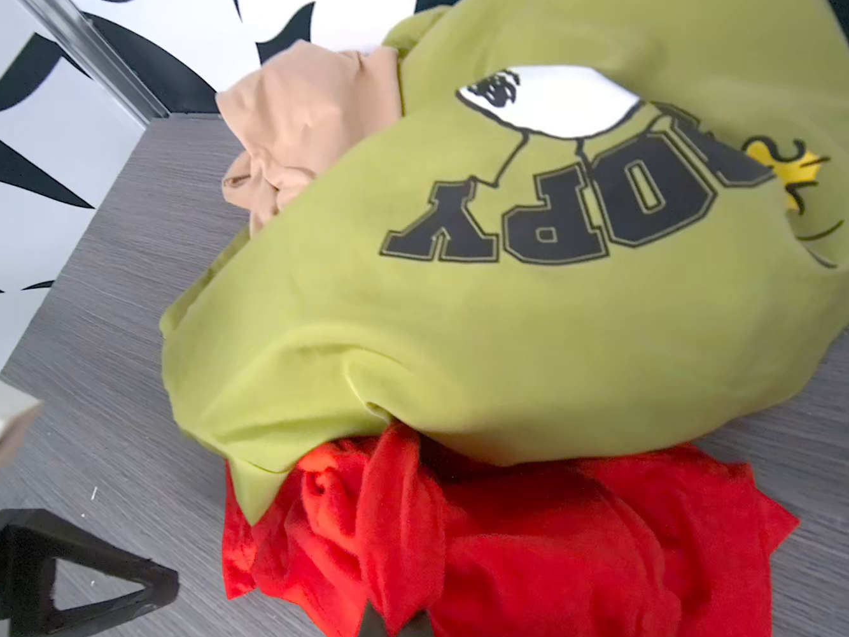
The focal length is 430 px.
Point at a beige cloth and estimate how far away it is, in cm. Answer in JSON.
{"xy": [317, 99], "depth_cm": 28.8}
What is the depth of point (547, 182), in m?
0.168
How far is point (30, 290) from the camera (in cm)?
55.0
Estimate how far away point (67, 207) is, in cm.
55.8
